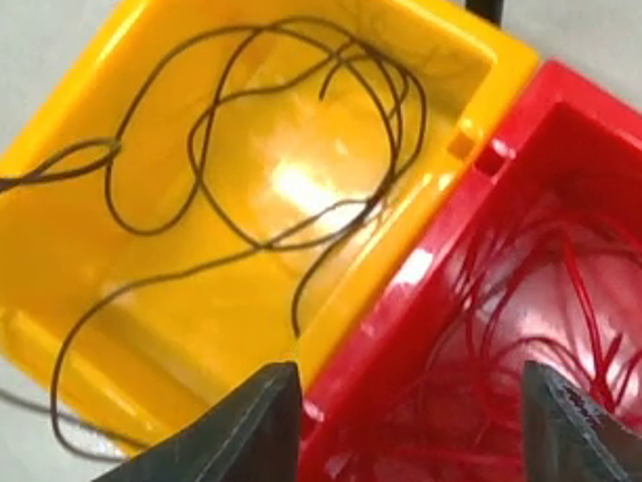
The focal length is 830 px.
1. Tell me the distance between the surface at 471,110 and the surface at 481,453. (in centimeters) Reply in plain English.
The direct distance between the surface at 471,110 and the surface at 481,453 works out to 12.3 cm.
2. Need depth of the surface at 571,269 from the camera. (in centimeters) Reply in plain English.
In this image, the depth of the surface at 571,269 is roughly 28.7 cm.
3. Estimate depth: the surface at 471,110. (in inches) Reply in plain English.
In this image, the depth of the surface at 471,110 is roughly 9.1 in.
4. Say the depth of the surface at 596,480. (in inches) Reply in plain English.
In this image, the depth of the surface at 596,480 is roughly 3.4 in.
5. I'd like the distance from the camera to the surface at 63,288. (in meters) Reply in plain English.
The distance from the camera to the surface at 63,288 is 0.313 m.
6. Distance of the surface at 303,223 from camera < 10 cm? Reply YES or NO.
NO
